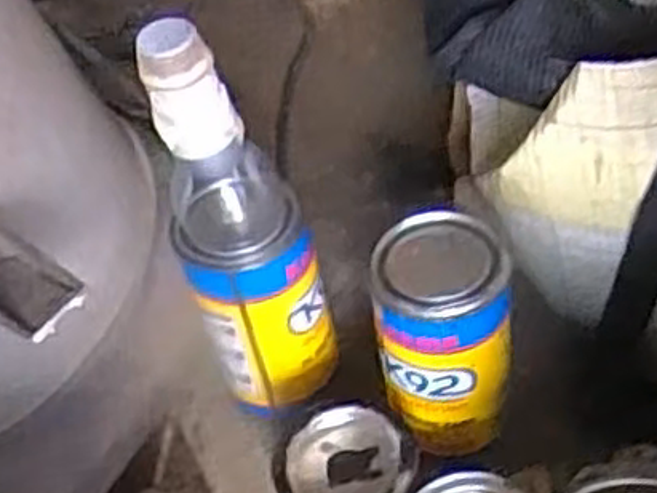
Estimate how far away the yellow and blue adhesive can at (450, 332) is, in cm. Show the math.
Endpoints: (441, 209), (441, 455)
True size ≈ 13.2 cm
Apparent size = 455 - 209 = 246 px
Focal length ≈ 1040 px
Depth = focal length · true size / apparent size = 1040 · 13.2 / 246 = 55.8 cm
